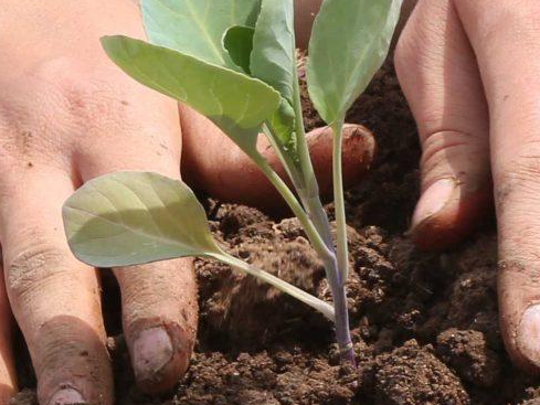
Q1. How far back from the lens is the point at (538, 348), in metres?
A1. ~0.350 metres

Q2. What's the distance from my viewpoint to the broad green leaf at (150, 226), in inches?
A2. ~13.7 inches

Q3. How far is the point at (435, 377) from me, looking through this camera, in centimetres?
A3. ~35.9 centimetres

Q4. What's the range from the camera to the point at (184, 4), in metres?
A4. ~0.353 metres

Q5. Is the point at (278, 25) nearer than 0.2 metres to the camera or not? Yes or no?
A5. no

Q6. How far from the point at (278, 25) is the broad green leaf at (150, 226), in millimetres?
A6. ~51 millimetres

